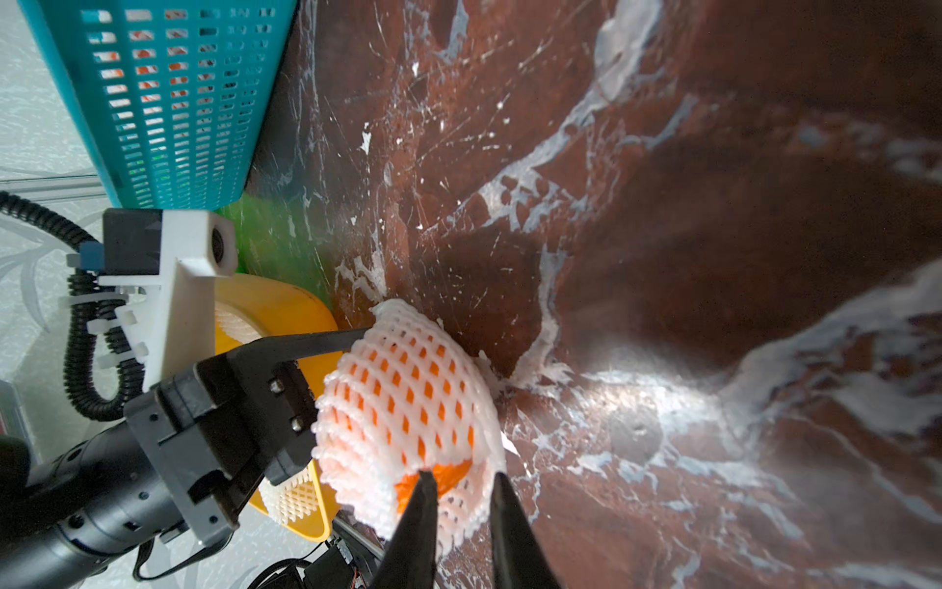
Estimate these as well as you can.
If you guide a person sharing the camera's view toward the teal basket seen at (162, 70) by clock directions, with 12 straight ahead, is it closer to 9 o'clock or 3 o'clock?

9 o'clock

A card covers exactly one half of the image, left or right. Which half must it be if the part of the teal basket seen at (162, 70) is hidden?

left

